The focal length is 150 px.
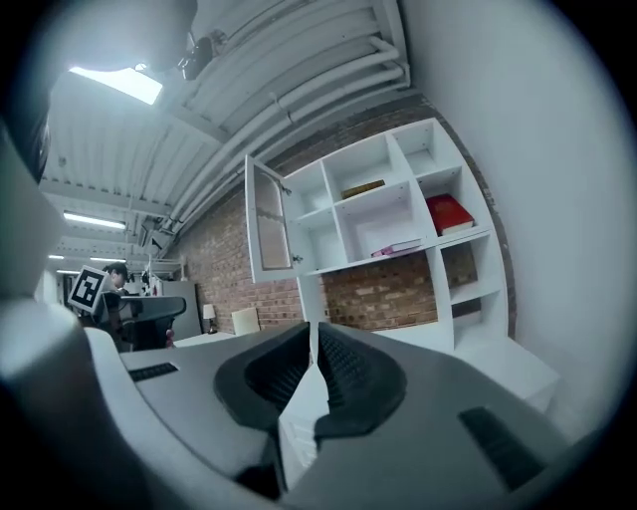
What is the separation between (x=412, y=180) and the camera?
59.1cm

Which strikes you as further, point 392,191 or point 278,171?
point 278,171

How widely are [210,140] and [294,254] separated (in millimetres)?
1513

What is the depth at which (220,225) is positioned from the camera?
1768 mm

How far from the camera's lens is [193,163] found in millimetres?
1499

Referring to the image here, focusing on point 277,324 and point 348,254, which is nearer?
point 348,254

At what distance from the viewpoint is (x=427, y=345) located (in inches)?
23.83

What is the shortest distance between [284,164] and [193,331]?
101.24 inches

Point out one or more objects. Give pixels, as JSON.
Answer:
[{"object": "ceiling light panel", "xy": [115, 85]}]

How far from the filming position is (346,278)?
3.300ft

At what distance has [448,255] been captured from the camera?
0.733m

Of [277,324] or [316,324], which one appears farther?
[277,324]

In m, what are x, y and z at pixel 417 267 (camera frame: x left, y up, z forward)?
(-0.619, -0.106, 0.813)

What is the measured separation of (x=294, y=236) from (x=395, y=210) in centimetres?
63.1

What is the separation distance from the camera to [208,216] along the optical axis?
1.969m

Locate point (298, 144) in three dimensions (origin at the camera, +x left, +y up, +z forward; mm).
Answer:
(176, 1040, 1309)

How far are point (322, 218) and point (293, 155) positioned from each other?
0.880 meters

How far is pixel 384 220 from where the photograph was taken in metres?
0.861
